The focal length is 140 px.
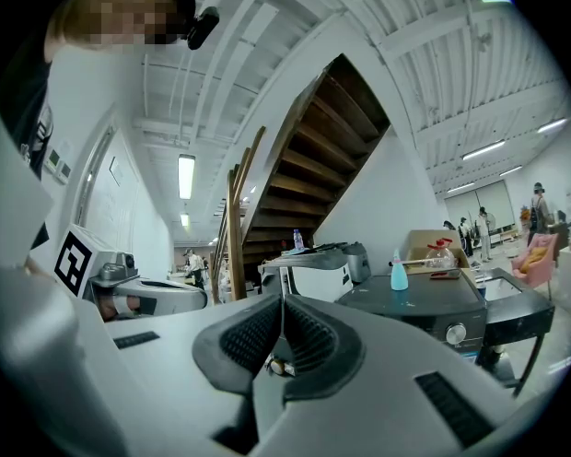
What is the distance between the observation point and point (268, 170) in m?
1.270

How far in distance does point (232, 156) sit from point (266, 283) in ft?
5.435

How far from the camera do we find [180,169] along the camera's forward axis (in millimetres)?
1519

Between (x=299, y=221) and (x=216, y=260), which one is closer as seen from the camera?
(x=299, y=221)

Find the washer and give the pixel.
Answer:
(425, 305)

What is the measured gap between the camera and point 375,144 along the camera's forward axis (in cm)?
155.6

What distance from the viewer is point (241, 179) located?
163.8 centimetres

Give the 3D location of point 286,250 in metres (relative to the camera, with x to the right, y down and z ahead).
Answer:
(0.021, 0.339, 2.150)

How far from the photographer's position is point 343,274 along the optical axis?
93.9cm

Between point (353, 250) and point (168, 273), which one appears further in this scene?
point (168, 273)

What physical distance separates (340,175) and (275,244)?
1.498 metres

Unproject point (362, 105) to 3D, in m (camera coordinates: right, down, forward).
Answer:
(0.909, -1.441, 1.163)

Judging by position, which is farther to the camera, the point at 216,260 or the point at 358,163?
the point at 216,260

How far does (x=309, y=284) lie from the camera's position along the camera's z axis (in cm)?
86.3

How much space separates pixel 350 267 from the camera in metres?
1.406

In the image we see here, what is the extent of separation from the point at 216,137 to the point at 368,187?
205.9 cm

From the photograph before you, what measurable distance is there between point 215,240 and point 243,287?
150.70 inches

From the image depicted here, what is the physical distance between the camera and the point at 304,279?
0.886 m
